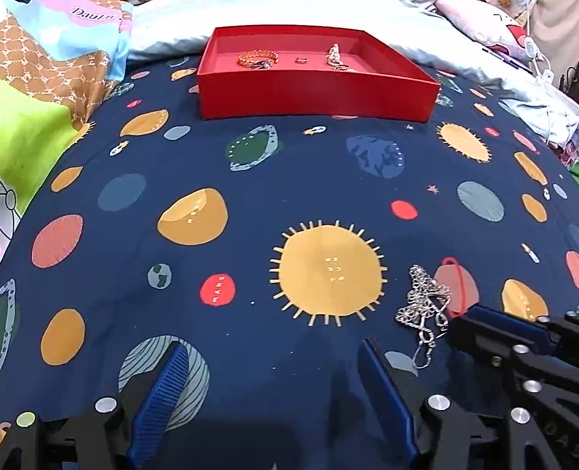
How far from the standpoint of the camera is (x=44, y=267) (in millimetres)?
156

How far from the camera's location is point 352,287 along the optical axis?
0.542 feet

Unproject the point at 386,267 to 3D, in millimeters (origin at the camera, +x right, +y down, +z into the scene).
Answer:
(59, 19, 175)

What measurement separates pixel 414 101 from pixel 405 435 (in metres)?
0.30

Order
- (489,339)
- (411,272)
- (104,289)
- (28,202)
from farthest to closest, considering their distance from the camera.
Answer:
1. (28,202)
2. (411,272)
3. (104,289)
4. (489,339)

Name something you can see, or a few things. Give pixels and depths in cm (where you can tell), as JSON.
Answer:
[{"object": "small ring", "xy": [301, 60]}, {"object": "copper-coloured bracelet", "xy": [258, 59]}, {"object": "shallow red cardboard box", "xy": [319, 96], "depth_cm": 26.5}]

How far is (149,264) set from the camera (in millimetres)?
164

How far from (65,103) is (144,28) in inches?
11.95

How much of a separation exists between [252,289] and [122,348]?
3.06 inches

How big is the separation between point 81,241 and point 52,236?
33mm

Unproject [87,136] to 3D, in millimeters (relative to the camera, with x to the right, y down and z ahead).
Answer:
(-216, -113, 264)

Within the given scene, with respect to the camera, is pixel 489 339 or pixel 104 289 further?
pixel 104 289

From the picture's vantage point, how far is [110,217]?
0.19m

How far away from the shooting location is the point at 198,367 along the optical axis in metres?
0.13

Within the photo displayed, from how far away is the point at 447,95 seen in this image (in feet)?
1.23

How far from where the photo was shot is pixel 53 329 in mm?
130

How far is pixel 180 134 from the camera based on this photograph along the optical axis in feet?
0.83
